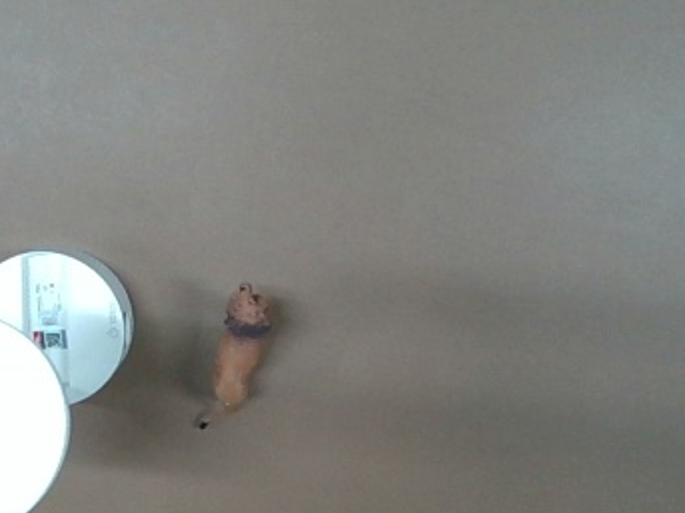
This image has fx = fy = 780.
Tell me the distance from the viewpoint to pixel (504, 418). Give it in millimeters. 623
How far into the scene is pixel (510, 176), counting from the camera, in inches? 24
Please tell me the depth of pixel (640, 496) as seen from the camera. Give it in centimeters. 64
